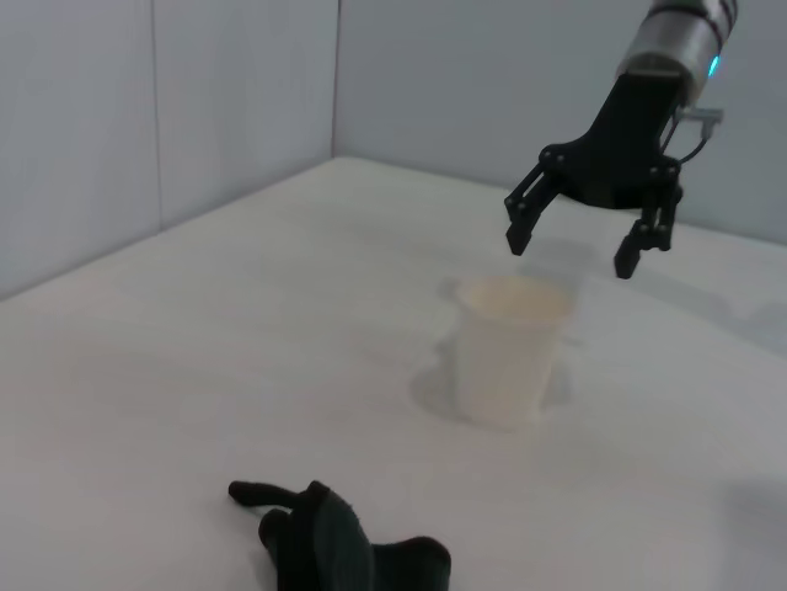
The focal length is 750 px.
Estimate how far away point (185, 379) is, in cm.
47.2
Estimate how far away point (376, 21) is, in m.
0.939
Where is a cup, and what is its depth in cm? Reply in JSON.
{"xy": [496, 350], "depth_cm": 43.5}
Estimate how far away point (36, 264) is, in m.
0.565
